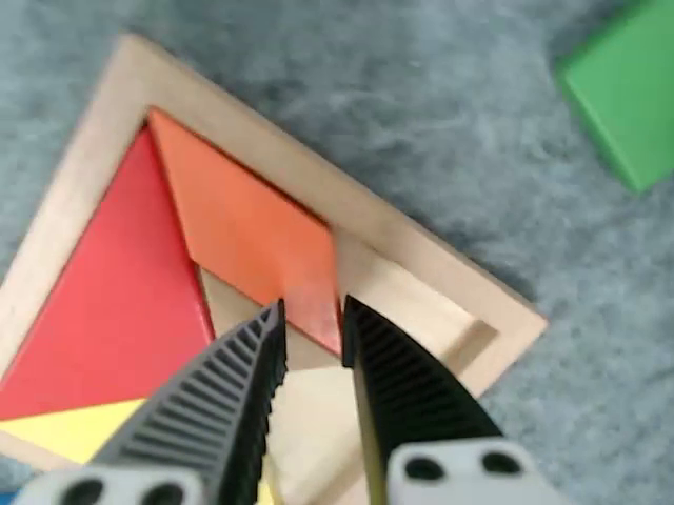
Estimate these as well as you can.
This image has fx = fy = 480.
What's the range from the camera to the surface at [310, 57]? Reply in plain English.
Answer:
It's 10.1cm away.
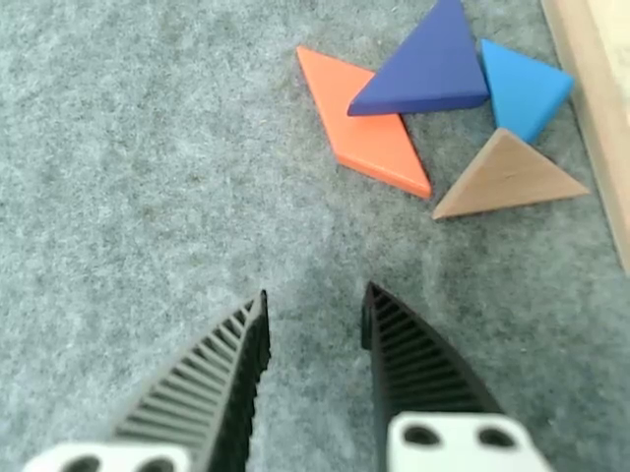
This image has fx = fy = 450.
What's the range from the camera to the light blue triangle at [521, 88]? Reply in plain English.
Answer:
It's 14.2cm away.
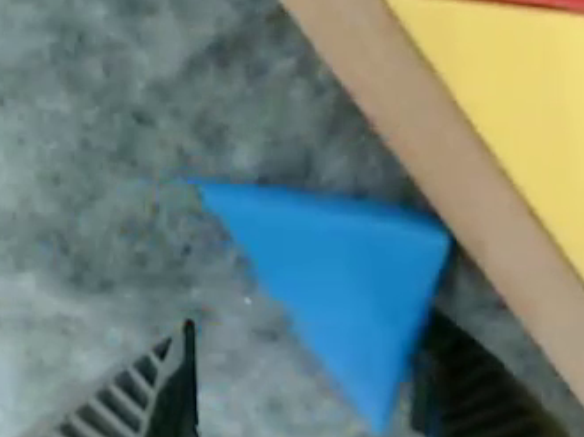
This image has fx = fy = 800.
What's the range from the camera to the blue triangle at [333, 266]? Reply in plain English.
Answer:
It's 10.5cm away.
